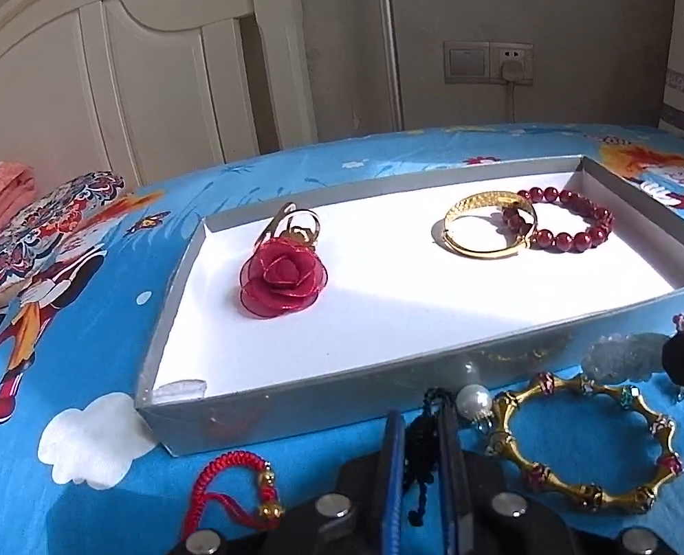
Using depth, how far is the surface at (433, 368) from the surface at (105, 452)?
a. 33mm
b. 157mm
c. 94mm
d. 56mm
b
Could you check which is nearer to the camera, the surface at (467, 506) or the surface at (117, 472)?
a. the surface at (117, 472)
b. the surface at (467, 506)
b
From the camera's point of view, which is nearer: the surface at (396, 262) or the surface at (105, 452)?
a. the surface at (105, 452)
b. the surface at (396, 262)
a
